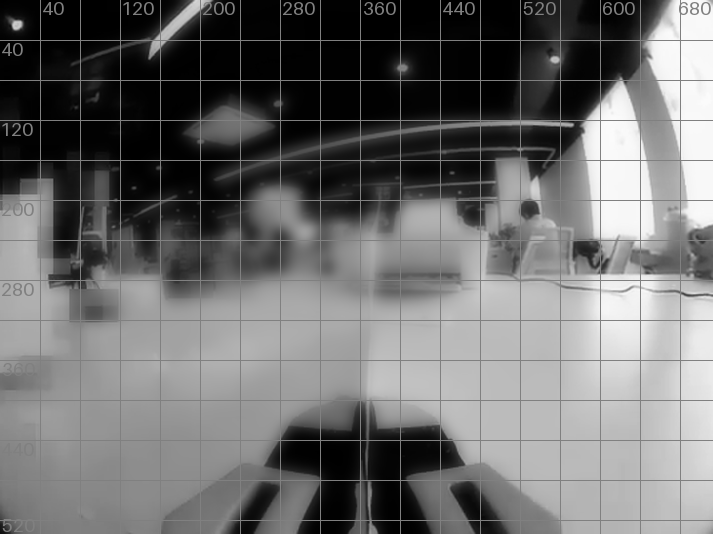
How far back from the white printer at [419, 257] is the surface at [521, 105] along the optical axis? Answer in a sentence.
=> Taking the white printer at [419, 257] as the reference, the surface at [521, 105] is farther away by 219.5 cm.
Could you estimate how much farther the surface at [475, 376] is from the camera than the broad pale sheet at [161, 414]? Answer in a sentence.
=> Seen from the camera, the surface at [475, 376] lies further off than the broad pale sheet at [161, 414] by about 6.7 cm.
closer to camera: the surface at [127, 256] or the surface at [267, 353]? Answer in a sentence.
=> Out of the surface at [127, 256] and the surface at [267, 353], closest to the camera is the surface at [267, 353].
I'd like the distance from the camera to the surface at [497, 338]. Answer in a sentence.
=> The camera sees the surface at [497, 338] at a depth of 32.4 cm.
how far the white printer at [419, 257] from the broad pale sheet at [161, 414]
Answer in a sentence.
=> In the real scene, the white printer at [419, 257] and the broad pale sheet at [161, 414] are separated by 66.3 cm, point to point.
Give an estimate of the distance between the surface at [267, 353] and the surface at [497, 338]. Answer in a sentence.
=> Taking depth into account, the surface at [267, 353] and the surface at [497, 338] are 29.6 cm apart.
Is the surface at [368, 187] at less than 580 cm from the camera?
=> Yes.
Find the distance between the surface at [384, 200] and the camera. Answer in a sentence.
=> The z-distance from the camera to the surface at [384, 200] is 325.9 cm.
